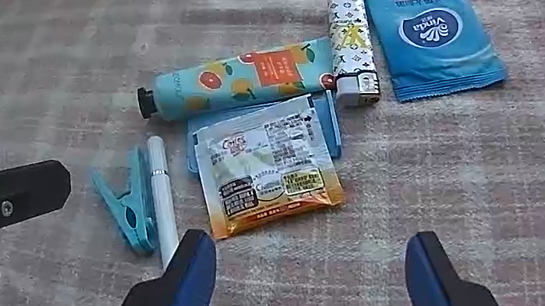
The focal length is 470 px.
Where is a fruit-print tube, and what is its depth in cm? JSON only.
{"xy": [284, 73], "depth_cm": 25.7}
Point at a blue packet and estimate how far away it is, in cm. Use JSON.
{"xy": [436, 46], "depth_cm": 26.7}
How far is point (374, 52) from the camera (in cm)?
27.1
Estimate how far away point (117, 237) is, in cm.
21.5
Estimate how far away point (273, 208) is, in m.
0.212
